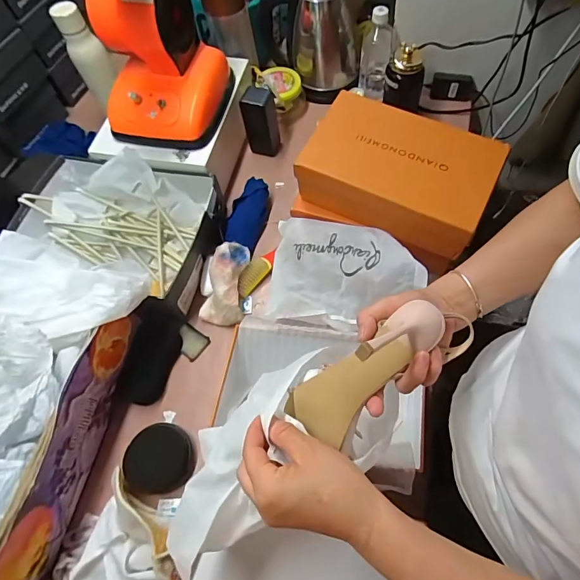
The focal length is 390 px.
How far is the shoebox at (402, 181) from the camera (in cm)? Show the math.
Edges: (314, 130), (483, 212)
Real span ≈ 30.1 cm
Span in pixels = √((483 - 314)² + (212 - 130)²) = 188 px
Depth = focal length · real span / span in pixels = 390 · 30.1 / 188 = 62.4 cm
